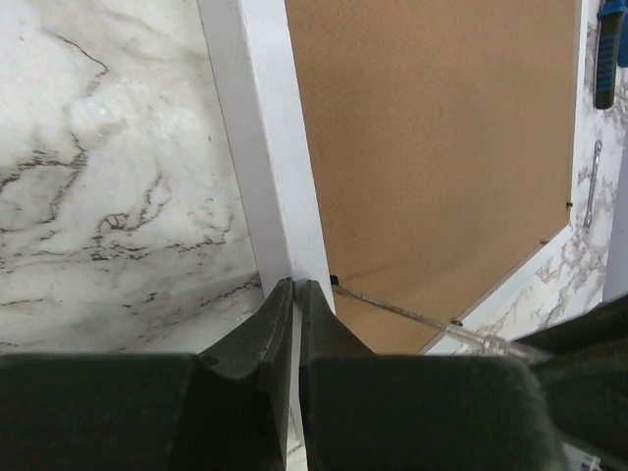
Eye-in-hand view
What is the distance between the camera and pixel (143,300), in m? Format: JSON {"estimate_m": 0.135}
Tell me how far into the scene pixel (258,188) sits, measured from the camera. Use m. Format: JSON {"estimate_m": 0.143}
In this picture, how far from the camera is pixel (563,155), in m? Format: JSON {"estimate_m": 0.341}
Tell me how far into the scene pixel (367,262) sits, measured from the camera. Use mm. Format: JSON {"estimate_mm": 186}
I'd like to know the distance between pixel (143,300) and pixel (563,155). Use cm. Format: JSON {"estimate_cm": 36.2}
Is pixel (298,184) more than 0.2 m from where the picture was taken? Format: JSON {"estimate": false}
